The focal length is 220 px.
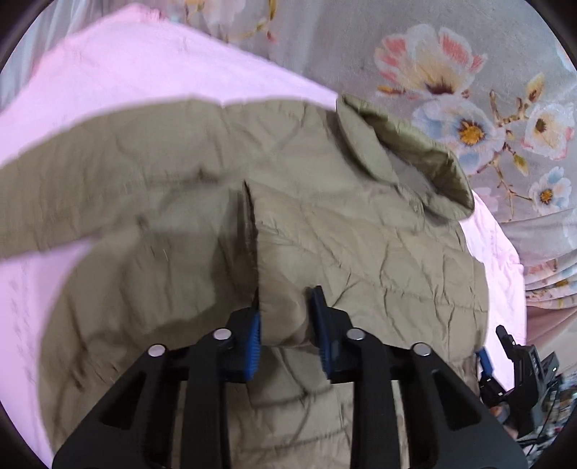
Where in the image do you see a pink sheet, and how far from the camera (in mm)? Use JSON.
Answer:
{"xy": [144, 72], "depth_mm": 203}

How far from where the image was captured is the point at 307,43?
299mm

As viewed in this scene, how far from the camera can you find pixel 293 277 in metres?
0.120

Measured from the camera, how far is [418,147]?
26.0cm

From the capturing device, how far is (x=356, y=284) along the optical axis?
15.5 centimetres

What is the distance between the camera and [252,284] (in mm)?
134

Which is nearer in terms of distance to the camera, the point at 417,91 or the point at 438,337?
the point at 438,337

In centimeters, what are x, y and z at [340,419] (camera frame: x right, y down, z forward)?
(3.3, 11.6, 10.0)

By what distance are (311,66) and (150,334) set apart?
46.7 cm

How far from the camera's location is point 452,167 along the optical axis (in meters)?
0.258

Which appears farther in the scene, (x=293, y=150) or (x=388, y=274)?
(x=293, y=150)

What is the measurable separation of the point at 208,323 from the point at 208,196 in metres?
0.087

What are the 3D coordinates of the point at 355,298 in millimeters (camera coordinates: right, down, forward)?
(48, 46, 148)

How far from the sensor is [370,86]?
33.7 cm

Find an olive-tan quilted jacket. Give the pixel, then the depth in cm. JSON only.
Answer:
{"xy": [342, 235], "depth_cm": 17.3}

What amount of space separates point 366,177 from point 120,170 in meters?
0.244

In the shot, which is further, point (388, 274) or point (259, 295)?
point (388, 274)

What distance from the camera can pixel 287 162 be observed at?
202 mm

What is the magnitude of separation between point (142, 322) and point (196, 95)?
0.900 feet
